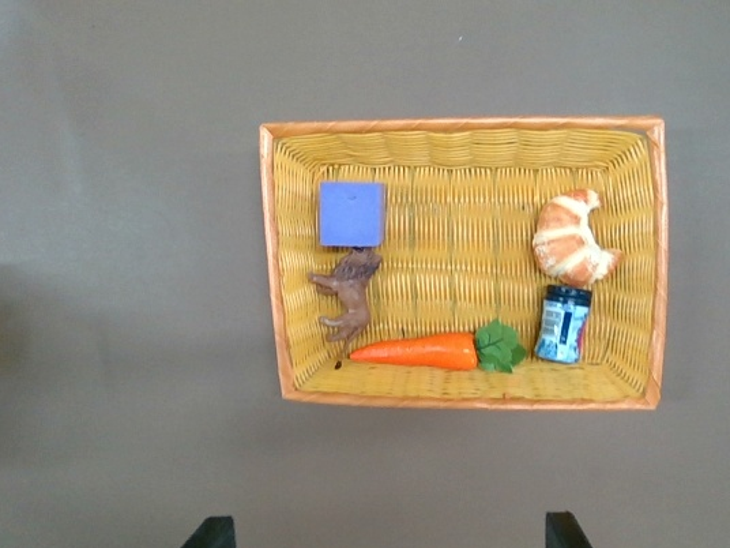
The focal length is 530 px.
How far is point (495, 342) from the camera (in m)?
0.56
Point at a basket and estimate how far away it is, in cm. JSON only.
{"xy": [469, 183], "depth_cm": 56.7}
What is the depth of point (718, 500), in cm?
59.7
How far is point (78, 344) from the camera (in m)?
0.63
